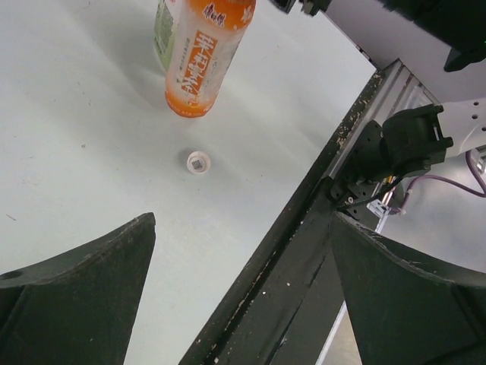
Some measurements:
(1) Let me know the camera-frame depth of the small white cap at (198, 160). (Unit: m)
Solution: around 0.404 m
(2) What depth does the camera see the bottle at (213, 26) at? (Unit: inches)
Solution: around 10.0 in
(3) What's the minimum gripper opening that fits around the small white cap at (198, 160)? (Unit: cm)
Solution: around 3.1 cm
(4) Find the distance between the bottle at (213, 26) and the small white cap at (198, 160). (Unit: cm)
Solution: around 18.5 cm
